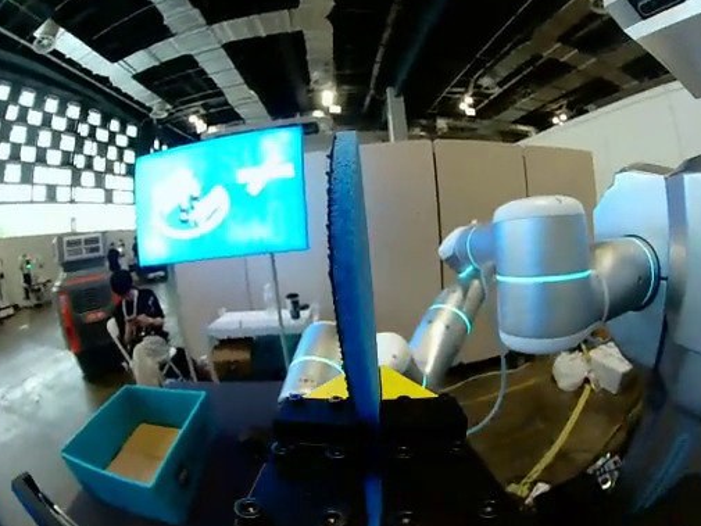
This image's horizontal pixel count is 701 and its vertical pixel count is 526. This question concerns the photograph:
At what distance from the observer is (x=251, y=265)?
7.353 ft

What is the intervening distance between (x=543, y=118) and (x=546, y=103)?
59.0 cm

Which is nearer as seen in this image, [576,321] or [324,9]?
[576,321]

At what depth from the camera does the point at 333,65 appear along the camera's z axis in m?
5.119

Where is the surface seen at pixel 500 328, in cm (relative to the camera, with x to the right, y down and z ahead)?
(17.8, 8.0, 31.4)

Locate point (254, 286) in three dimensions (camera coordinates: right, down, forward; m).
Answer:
(-0.767, 0.190, 2.259)

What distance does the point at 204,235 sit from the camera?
1.425 m

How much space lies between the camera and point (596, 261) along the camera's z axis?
274mm

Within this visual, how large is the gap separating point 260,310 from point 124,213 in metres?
5.668

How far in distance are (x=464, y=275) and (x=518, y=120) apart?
26.473 ft

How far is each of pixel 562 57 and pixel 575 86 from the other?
1.097 m

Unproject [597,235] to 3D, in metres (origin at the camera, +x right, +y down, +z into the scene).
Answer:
(0.467, -0.049, 0.410)

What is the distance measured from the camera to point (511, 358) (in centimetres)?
227.5

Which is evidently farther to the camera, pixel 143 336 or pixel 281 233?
pixel 143 336

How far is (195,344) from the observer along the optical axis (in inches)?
87.59

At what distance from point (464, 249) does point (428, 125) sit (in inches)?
285.77

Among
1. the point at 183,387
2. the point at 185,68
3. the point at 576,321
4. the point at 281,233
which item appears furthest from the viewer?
the point at 185,68

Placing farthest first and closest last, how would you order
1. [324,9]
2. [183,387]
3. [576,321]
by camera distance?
[324,9] > [183,387] > [576,321]

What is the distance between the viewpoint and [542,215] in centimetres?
25.1

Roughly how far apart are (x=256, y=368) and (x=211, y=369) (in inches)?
12.91

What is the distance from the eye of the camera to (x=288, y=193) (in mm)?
1444

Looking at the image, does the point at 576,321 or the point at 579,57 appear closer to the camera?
the point at 576,321

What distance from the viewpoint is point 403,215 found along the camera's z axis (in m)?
2.085
